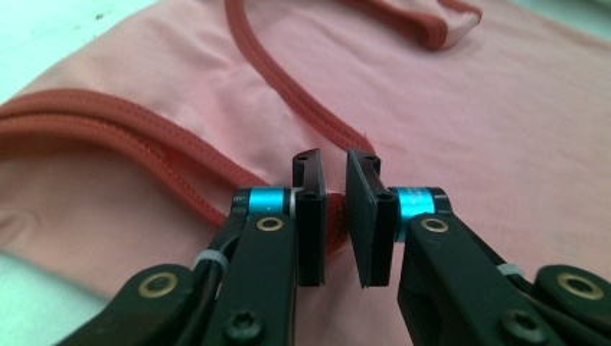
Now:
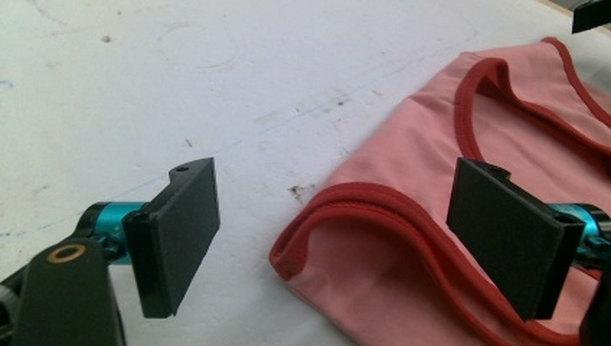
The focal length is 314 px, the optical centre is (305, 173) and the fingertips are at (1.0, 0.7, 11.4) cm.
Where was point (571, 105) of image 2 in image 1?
out of view
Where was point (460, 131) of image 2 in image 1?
[231, 17]
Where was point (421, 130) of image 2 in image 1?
[176, 23]
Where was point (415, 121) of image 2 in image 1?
[171, 15]
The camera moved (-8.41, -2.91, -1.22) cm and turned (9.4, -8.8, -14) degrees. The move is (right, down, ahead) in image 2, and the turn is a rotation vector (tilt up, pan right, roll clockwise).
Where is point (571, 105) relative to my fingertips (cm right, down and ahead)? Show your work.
Match in image 1: out of view, so can't triangulate
Estimated depth ≈ 23.1 cm
Right of the camera ≈ 19.8 cm
Down from the camera ≈ -5.0 cm
Offset = (right, down, depth) - fingertips = (19.8, -5.0, 23.1) - (1.0, 0.7, 11.4) = (18.8, -5.7, 11.7) cm
Between the fingers? no
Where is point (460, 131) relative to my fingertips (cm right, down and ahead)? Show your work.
Match in image 1: (231, 17)
Lens distortion: small
With the camera's turn undone = (231, 17) rotated by (-9.4, 8.8, 14) degrees = (314, 72)
Disparity in x = 314 - 460 = -146 px
Pixels from centre = 314 - 305 = 9 px
Depth = (focal length * move right - pixels from centre * move ahead) / disparity = (314 * (-8.41) - 9 * (-1.22)) / (-146) = (-2640.74 - (-10.98)) / (-146) = -2629.76 / (-146) = 18.0 cm
Right of the camera = (x - centre x) * depth / focal length = (460 - 305) * 18.0 / 314 = 8.9 cm
Down from the camera = (y - centre y) * depth / focal length = (131 - 173) * 18.0 / 314 = -2.4 cm
Offset = (right, down, depth) - fingertips = (8.9, -2.4, 18.0) - (1.0, 0.7, 11.4) = (7.9, -3.1, 6.6) cm
Between the fingers? no
